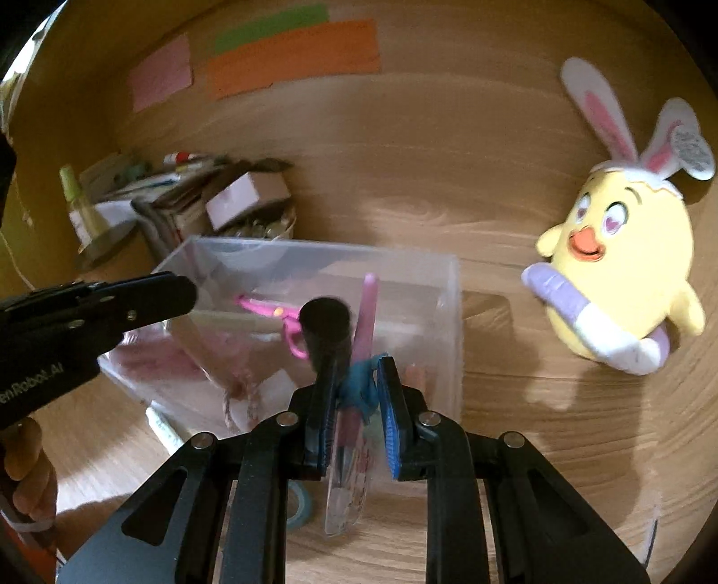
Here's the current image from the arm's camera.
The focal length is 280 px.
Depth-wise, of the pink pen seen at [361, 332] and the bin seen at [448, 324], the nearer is the pink pen.
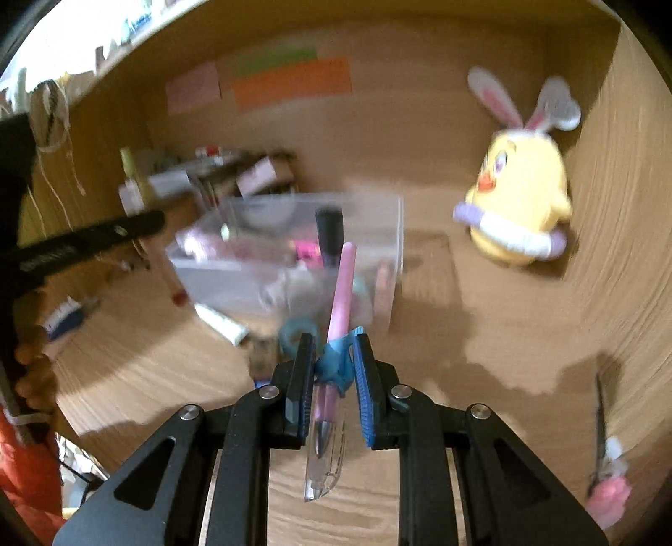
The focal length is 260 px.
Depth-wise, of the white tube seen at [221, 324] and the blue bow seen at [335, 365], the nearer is the blue bow.
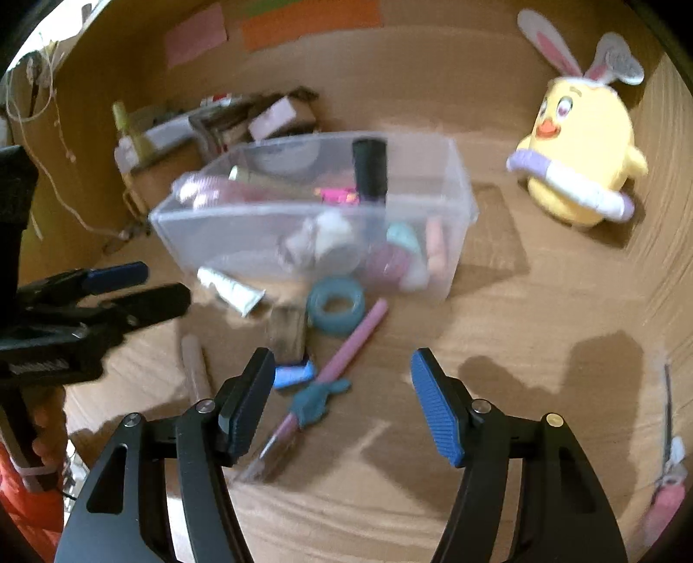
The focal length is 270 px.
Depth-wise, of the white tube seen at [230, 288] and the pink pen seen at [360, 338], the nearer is the pink pen.
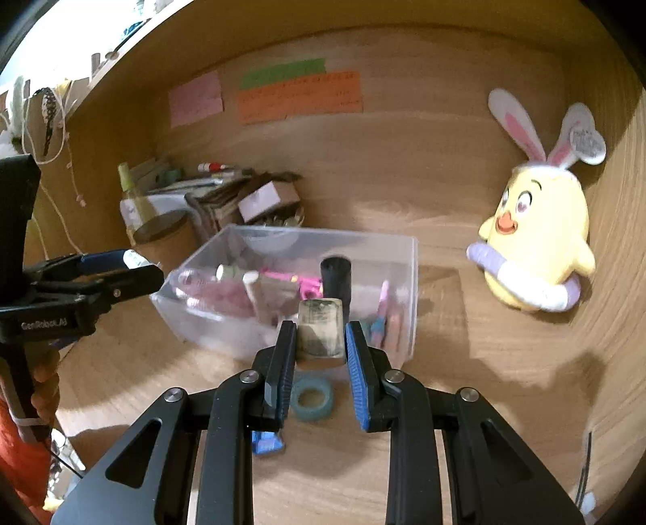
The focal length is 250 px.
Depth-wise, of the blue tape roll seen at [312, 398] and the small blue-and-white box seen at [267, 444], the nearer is the small blue-and-white box.
